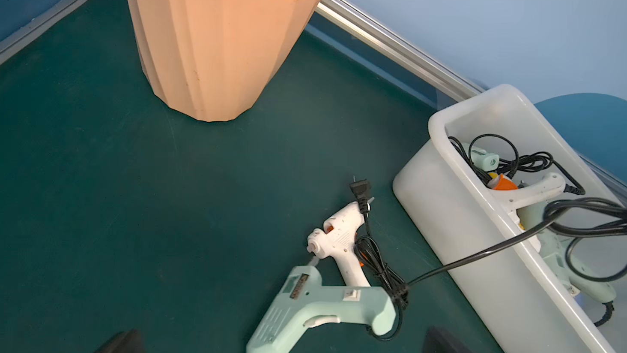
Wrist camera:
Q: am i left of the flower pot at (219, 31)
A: no
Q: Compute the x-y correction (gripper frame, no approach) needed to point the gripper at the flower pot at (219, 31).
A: left: 2.1 in and up: 3.0 in
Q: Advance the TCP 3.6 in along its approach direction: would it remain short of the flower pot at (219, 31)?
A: yes
